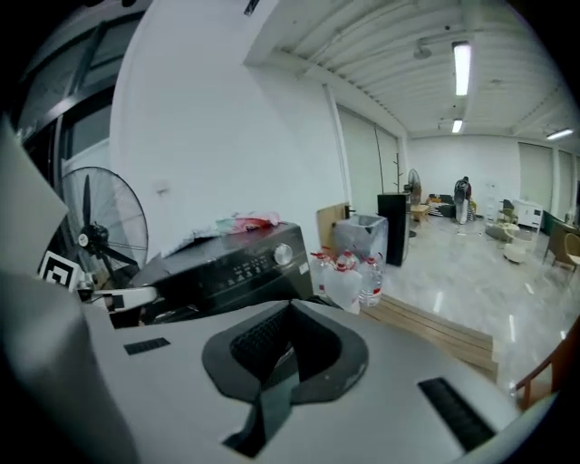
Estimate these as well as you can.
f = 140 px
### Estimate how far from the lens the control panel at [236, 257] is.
around 344 mm

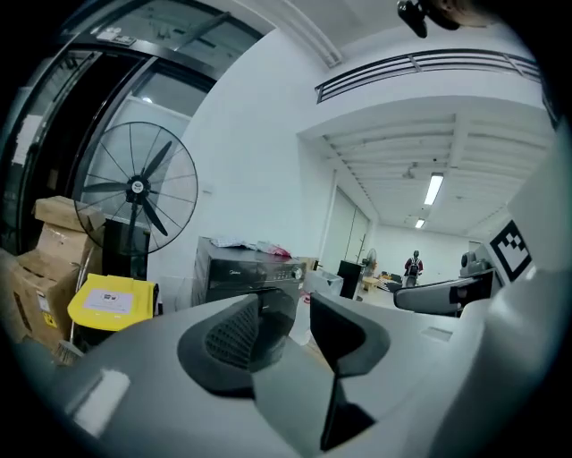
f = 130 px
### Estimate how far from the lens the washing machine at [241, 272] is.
around 538 mm

